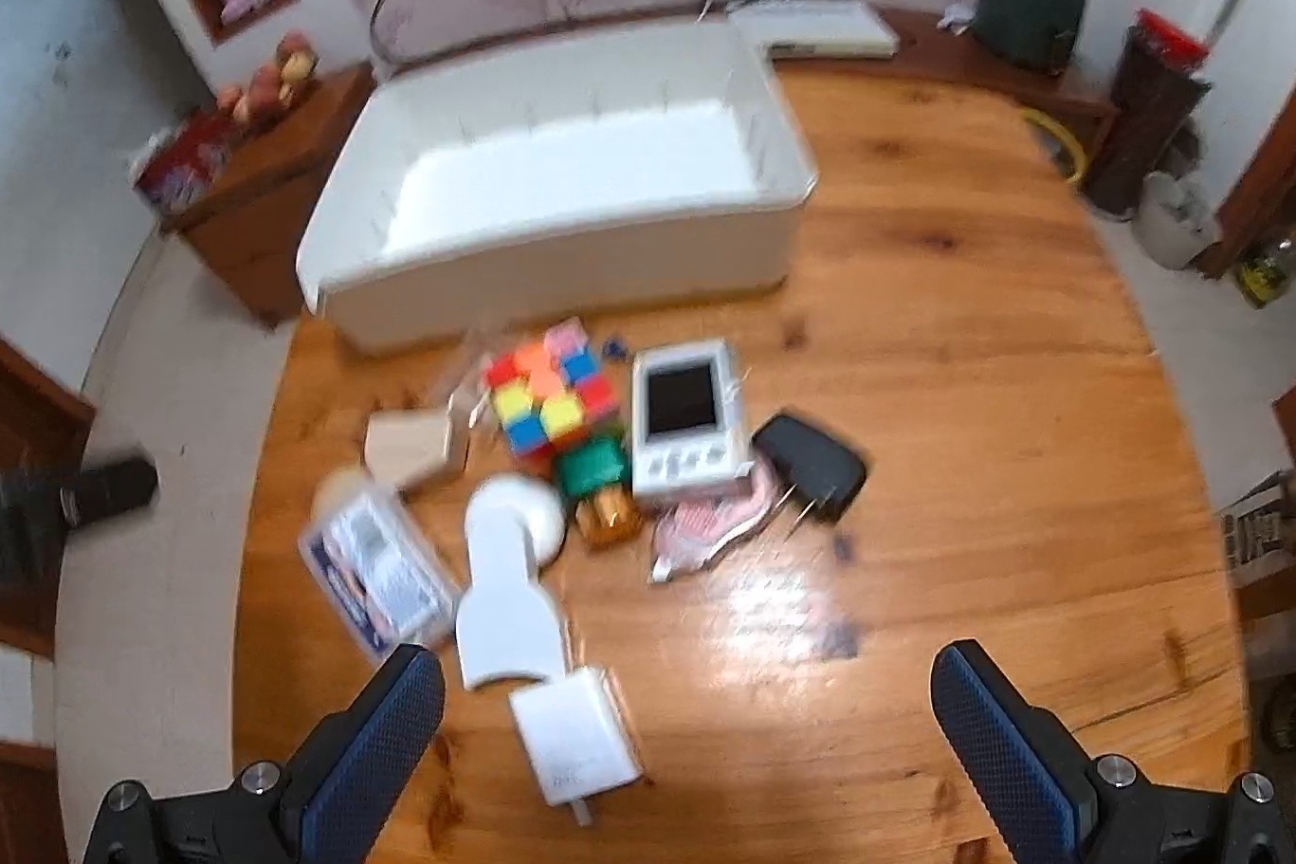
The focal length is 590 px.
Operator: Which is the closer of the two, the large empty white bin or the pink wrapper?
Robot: the pink wrapper
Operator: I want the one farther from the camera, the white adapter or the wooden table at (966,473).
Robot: the wooden table
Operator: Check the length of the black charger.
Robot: 5.9 cm
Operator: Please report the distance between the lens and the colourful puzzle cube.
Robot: 26.7 cm
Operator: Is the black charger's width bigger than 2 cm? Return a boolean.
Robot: true
